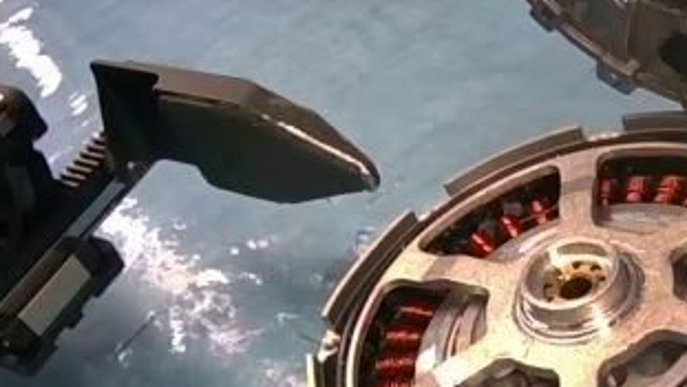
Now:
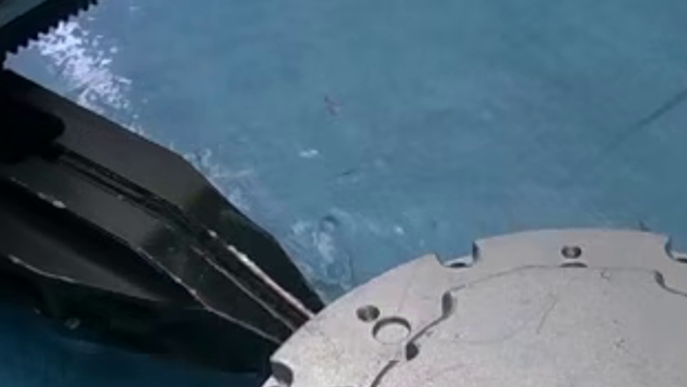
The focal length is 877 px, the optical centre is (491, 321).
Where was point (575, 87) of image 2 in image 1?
[532, 68]
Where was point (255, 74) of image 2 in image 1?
hidden
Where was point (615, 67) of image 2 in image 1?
[560, 40]
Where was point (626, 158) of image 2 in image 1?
[587, 100]
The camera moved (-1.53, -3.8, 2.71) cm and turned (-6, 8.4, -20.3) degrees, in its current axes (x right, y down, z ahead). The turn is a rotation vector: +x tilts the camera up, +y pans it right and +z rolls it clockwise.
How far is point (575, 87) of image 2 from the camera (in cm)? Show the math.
Same point in image 1: (532, 68)
Lens distortion: small
Corrected for the turn = (532, 68) rotated by (6, -8.4, 20.3) degrees = (510, -24)
Parallax in y = -24 - 87 = -111 px
Pixels from centre = -24 - 321 = -345 px
Depth = (focal length × move down - pixels from centre × move ahead) / parallax = (877 × (-3.8) - (-345) × 2.71) / (-111) = (-3332.6 - (-934.95)) / (-111) = -2397.65 / (-111) = 21.6 cm
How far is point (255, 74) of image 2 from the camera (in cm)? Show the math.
Same point in image 1: hidden, so can't triangulate
Depth ≈ 22.0 cm
